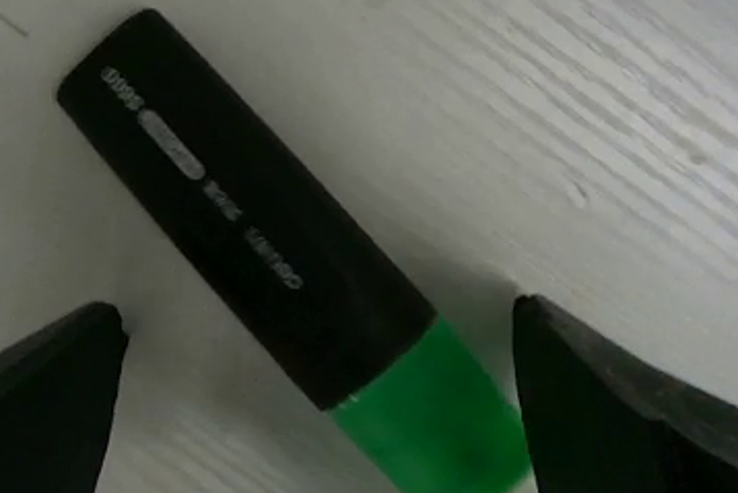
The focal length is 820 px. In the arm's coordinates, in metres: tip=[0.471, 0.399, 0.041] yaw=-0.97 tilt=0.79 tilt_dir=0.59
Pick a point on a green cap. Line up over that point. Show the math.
Green cap: at (433, 421)
Going straight down, the gripper lands at: (315, 317)
Offset right in the picture ~ 0.021 m
Offset up in the picture ~ -0.016 m
Picture right, in the arm's axes = (cos(yaw), sin(yaw)) = (cos(-0.97), sin(-0.97)) = (0.565, -0.825)
Picture up, in the arm's axes = (-sin(yaw), cos(yaw)) = (0.825, 0.565)
Move = offset right * picture right + offset up * picture up = 0.021 * (0.565, -0.825) + (-0.016) * (0.825, 0.565) = (-0.001, -0.026) m
New position = tip + move = (0.471, 0.399) + (-0.001, -0.026) = (0.470, 0.373) m
Length of the move = sqrt((-0.001)**2 + (-0.026)**2) = 0.026 m
Lined up already (within 0.02 m)? 0.026 >= 0.02, so no
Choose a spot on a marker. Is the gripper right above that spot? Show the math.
Marker: at (328, 304)
Going straight down, the gripper lands at: (315, 317)
Offset right in the picture ~ 0.003 m
Offset up in the picture ~ 0.005 m
Picture right, in the arm's axes = (cos(yaw), sin(yaw)) = (cos(-0.97), sin(-0.97)) = (0.565, -0.825)
Picture up, in the arm's axes = (-sin(yaw), cos(yaw)) = (0.825, 0.565)
Move = offset right * picture right + offset up * picture up = 0.003 * (0.565, -0.825) + 0.005 * (0.825, 0.565) = (0.006, 0.000) m
New position = tip + move = (0.471, 0.399) + (0.006, 0.000) = (0.477, 0.399) m
Length of the move = sqrt(0.006**2 + 0.000**2) = 0.006 m
Lined up (within 0.02 m)? 0.006 < 0.02, so yes
